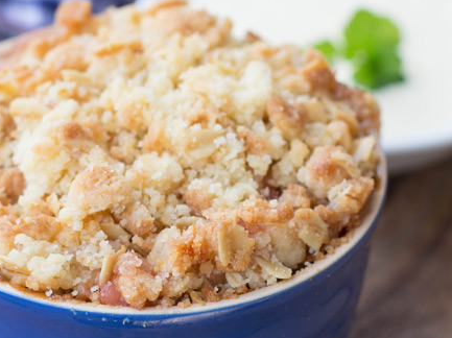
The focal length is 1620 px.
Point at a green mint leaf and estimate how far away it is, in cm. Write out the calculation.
Location: (369, 49)
Edge pixels: (347, 25), (399, 80)
Size in pixels = sqrt((399 - 347)**2 + (80 - 25)**2) = 76 px
Actual size ~ 1.9 cm
Distance from the camera = focal length * actual size / size in pixels = 1620 * 1.9 / 76 = 40.5 cm
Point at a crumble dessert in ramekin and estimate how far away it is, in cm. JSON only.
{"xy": [138, 159], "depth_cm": 31.5}
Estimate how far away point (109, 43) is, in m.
0.34
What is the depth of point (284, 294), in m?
0.30
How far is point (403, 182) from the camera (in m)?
0.42
